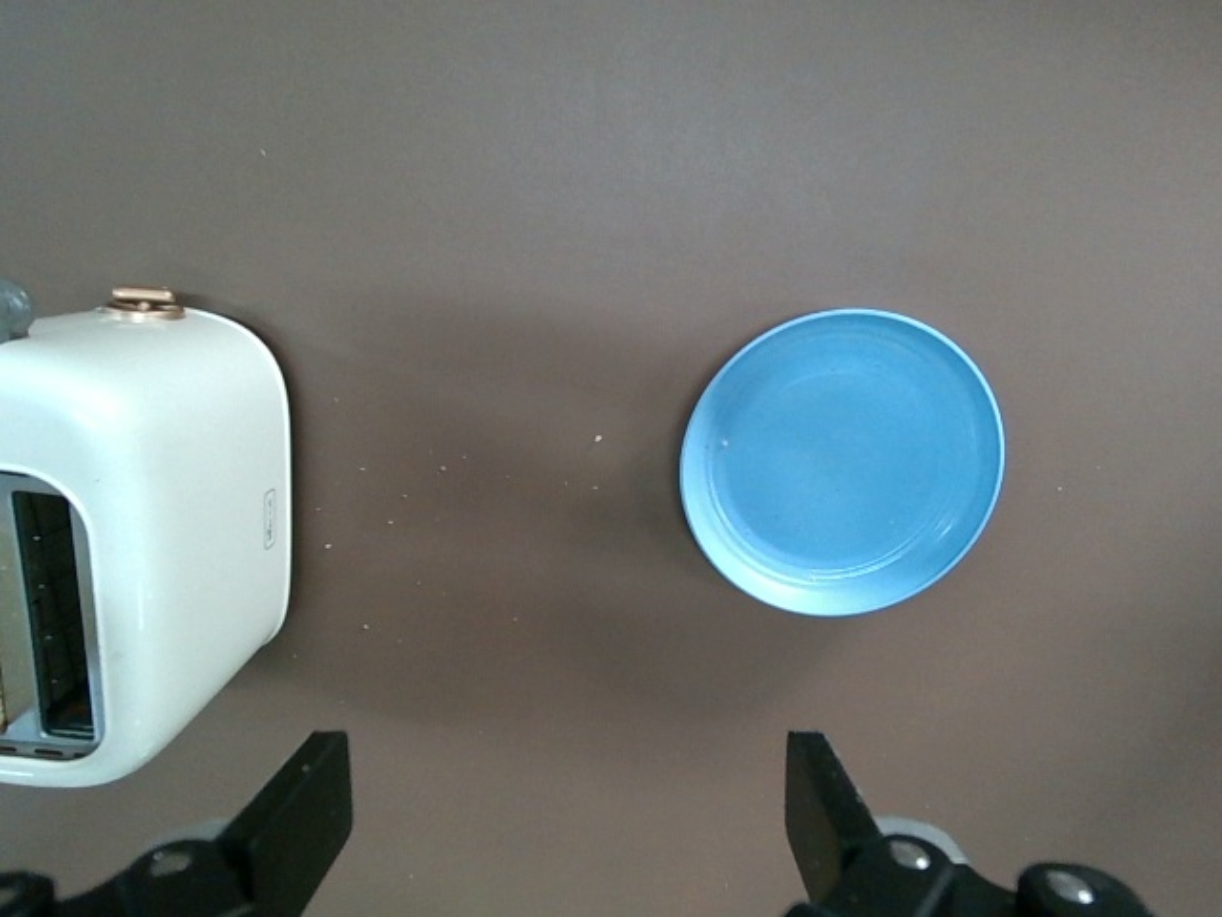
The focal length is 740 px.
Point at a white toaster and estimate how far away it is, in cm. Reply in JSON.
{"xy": [142, 402], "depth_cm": 33.0}
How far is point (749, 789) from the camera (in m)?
0.559
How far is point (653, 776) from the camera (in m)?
0.556
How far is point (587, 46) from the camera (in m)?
0.409
